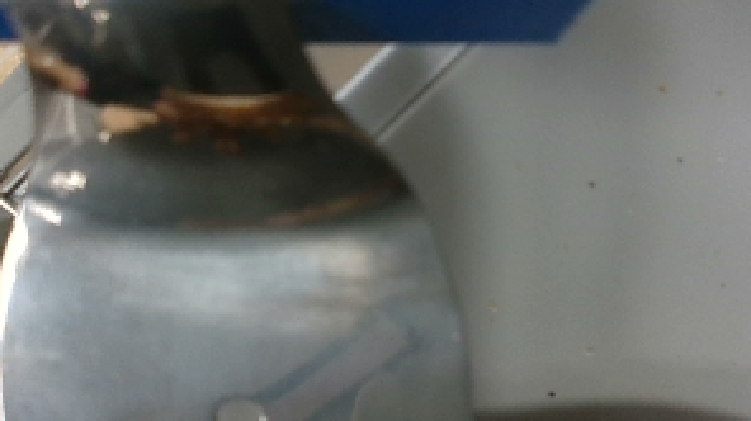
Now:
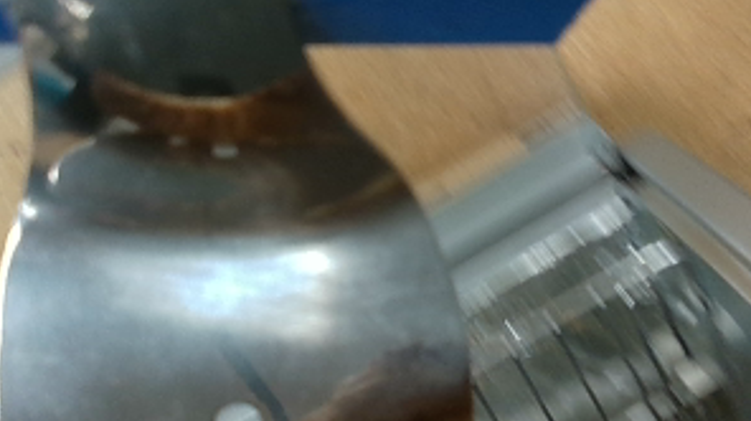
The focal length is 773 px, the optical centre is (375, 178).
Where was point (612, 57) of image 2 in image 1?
[690, 351]
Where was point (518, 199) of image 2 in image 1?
out of view
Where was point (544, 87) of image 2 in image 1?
[627, 393]
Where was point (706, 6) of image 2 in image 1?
out of view
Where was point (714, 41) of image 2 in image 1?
out of view
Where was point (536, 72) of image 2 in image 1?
[616, 379]
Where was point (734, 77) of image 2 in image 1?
out of view
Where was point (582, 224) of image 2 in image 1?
out of view
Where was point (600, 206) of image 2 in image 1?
out of view
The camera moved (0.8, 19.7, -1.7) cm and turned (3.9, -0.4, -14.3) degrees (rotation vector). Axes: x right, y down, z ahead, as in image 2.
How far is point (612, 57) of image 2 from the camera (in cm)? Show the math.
Match in image 1: (690, 351)
Lens distortion: small
With the camera's turn undone = (690, 351) rotated by (-3.9, 0.4, 14.3) degrees = (643, 483)
Shift in y = 483 - 57 = 426 px
Pixels from centre = 483 - 178 = 305 px
Depth = (focal length × move down - pixels from centre × move ahead) / shift = (773 × 19.7 - 305 × (-1.7)) / 426 = (15228.1 - (-518.5)) / 426 = 15746.6 / 426 = 37.0 cm
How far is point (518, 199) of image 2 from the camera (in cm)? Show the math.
Match in image 1: out of view, so can't triangulate
Estimated depth ≈ 37.4 cm
